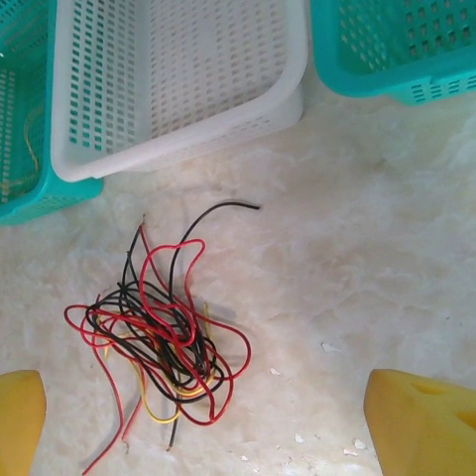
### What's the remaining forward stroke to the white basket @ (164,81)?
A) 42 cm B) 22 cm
A

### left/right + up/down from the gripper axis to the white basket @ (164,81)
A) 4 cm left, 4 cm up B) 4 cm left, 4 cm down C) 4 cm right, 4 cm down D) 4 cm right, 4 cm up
A

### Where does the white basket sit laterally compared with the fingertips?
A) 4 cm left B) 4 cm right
A

